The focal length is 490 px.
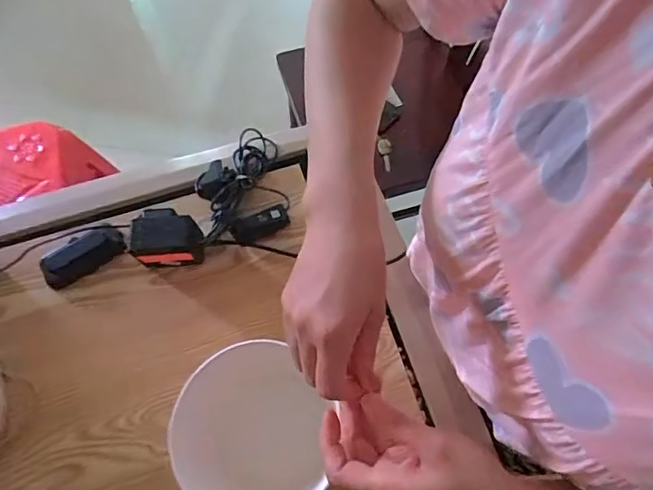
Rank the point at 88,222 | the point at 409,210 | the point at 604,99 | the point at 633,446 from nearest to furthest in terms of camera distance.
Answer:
1. the point at 604,99
2. the point at 633,446
3. the point at 88,222
4. the point at 409,210

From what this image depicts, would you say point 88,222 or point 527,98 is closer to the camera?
point 527,98

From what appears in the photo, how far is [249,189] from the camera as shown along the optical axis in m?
0.674

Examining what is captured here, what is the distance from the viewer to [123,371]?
0.621 meters

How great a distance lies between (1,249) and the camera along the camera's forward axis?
68.2 cm

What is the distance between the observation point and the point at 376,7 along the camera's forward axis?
0.369m

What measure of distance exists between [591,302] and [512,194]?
71 millimetres

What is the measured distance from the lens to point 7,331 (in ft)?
2.113

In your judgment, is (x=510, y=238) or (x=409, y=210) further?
(x=409, y=210)

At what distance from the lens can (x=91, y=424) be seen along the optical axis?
0.596 m

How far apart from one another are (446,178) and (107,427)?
0.511 metres

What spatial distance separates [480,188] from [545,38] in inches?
3.41

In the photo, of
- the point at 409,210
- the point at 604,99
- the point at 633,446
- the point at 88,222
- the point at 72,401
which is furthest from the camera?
the point at 409,210

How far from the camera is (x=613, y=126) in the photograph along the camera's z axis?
22.7 centimetres

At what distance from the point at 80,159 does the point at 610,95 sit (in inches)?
41.96

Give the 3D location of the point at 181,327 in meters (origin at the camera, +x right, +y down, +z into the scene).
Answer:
(-0.187, 0.107, 0.640)

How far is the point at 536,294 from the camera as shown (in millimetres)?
283

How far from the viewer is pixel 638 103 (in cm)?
21.7

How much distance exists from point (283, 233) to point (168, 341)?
0.206m

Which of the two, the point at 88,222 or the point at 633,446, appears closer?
the point at 633,446

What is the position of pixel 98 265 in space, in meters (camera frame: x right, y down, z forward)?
(-0.310, 0.028, 0.672)

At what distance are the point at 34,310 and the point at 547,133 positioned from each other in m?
0.656

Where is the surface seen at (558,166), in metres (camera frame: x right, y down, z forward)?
(0.119, -0.040, 0.253)
